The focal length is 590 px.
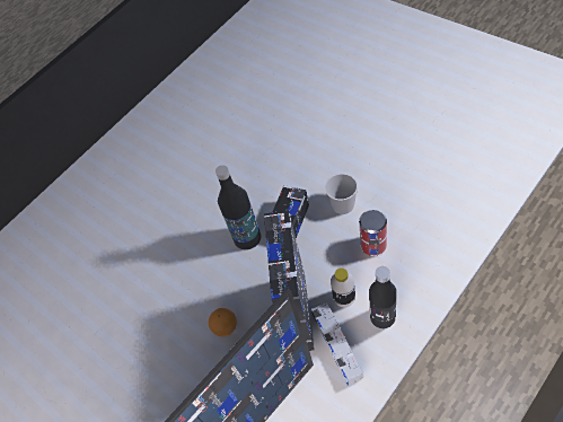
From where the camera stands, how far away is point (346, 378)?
51.07 inches

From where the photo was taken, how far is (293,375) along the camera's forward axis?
1.17m

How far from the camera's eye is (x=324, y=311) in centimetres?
139.2

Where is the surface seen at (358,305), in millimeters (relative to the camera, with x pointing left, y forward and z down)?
(-186, 1427, 231)

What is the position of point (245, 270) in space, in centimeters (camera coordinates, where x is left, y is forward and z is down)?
(9.5, 152.6, 15.7)

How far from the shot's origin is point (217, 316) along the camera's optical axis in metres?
1.39

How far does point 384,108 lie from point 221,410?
1.09 metres

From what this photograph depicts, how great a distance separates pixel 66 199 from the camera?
1.75 m

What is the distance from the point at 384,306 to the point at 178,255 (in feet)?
1.94

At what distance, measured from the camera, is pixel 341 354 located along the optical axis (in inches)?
52.31

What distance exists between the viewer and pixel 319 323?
4.521ft

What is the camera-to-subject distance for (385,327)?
4.530ft

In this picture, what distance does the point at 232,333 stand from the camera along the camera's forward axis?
1.43 metres

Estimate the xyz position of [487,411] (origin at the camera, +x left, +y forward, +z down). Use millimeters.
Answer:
(-701, 2002, 684)
